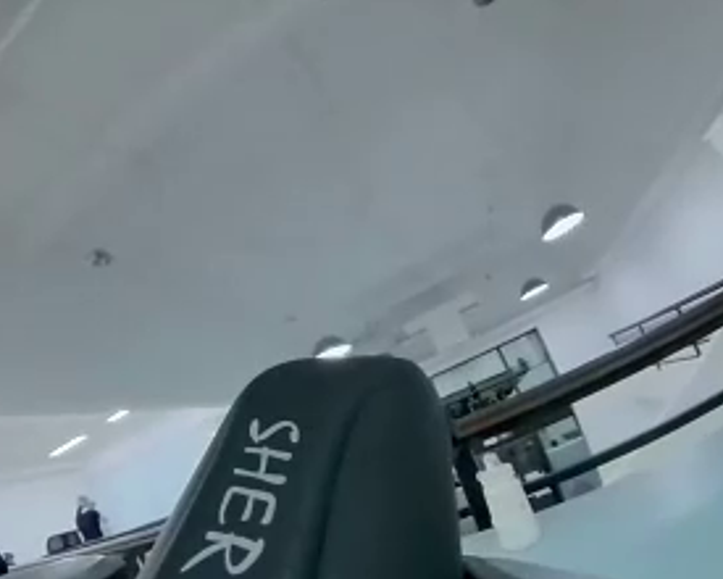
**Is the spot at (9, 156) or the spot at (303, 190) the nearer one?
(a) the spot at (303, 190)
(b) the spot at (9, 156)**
b

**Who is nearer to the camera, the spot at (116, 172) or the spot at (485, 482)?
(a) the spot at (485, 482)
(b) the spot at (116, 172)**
a

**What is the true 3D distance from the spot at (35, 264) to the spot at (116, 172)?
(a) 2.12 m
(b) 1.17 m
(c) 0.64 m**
b

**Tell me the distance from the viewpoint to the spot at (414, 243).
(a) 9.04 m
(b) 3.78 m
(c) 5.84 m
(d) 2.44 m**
c

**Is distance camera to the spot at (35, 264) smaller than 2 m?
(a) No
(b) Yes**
a

